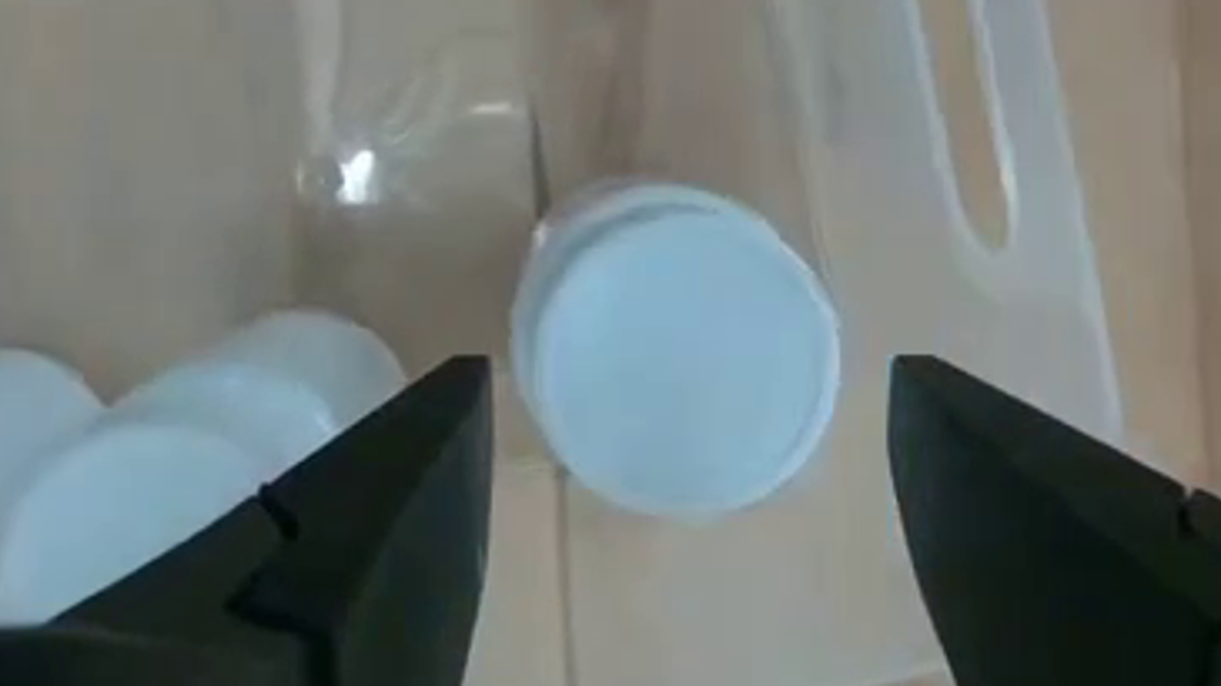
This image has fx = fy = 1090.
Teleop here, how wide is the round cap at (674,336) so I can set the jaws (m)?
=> ~0.036 meters
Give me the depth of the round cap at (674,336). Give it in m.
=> ~0.124 meters
